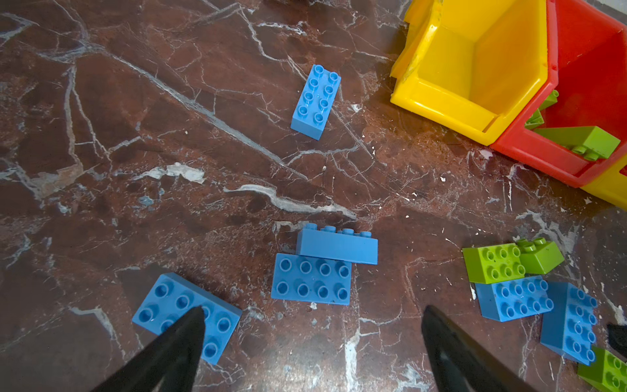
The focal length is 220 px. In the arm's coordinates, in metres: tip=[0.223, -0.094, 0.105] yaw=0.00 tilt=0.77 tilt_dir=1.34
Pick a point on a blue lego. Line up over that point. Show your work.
Blue lego: at (310, 279)
Where the gripper would land: (287, 295)
Offset right in the image ~ 0.018 m
Offset up in the image ~ 0.010 m
Image right, in the arm's axes = (cos(yaw), sin(yaw)) = (cos(0.00), sin(0.00)) = (1.000, 0.000)
Image up, in the arm's axes = (-sin(yaw), cos(yaw)) = (0.000, 1.000)
Move = offset right * image right + offset up * image up = 0.018 * (1.000, 0.000) + 0.010 * (0.000, 1.000) = (0.018, 0.010) m
Goal = tip + move = (0.223, -0.094) + (0.018, 0.010) = (0.241, -0.084) m
Distance to move = sqrt(0.018**2 + 0.010**2) = 0.021 m
Lined up before moving (within 0.02 m)? 0.021 >= 0.02, so no
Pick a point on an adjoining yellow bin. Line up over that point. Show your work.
Adjoining yellow bin: at (469, 70)
Where the gripper would land: (287, 295)
Offset right in the image ~ 0.236 m
Offset up in the image ~ 0.251 m
Image right, in the arm's axes = (cos(yaw), sin(yaw)) = (cos(0.00), sin(0.00)) = (1.000, 0.000)
Image up, in the arm's axes = (-sin(yaw), cos(yaw)) = (0.000, 1.000)
Move = offset right * image right + offset up * image up = 0.236 * (1.000, 0.000) + 0.251 * (0.000, 1.000) = (0.236, 0.251) m
Goal = tip + move = (0.223, -0.094) + (0.236, 0.251) = (0.459, 0.157) m
Distance to move = sqrt(0.236**2 + 0.251**2) = 0.345 m
Lined up before moving (within 0.02 m)? 0.345 >= 0.02, so no
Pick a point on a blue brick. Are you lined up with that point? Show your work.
Blue brick: at (312, 110)
Where the gripper would land: (287, 295)
Offset right in the image ~ 0.019 m
Offset up in the image ~ 0.154 m
Image right, in the arm's axes = (cos(yaw), sin(yaw)) = (cos(0.00), sin(0.00)) = (1.000, 0.000)
Image up, in the arm's axes = (-sin(yaw), cos(yaw)) = (0.000, 1.000)
Move = offset right * image right + offset up * image up = 0.019 * (1.000, 0.000) + 0.154 * (0.000, 1.000) = (0.019, 0.154) m
Goal = tip + move = (0.223, -0.094) + (0.019, 0.154) = (0.242, 0.060) m
Distance to move = sqrt(0.019**2 + 0.154**2) = 0.155 m
Lined up (within 0.02 m)? 0.155 >= 0.02, so no
